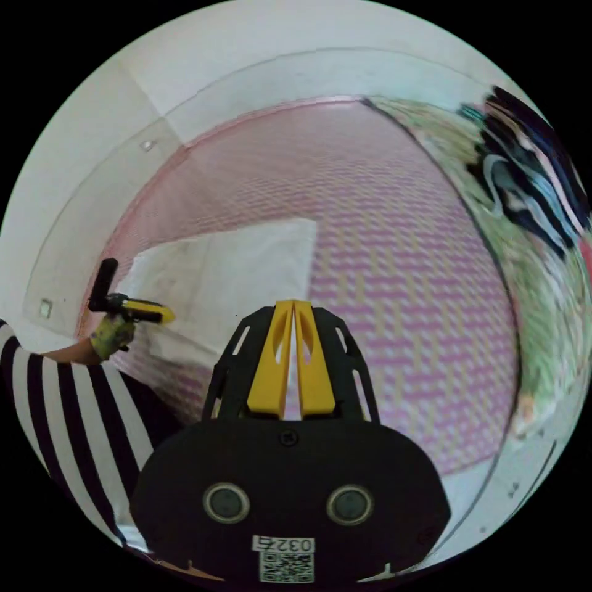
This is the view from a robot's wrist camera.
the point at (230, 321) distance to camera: 23.1 cm.
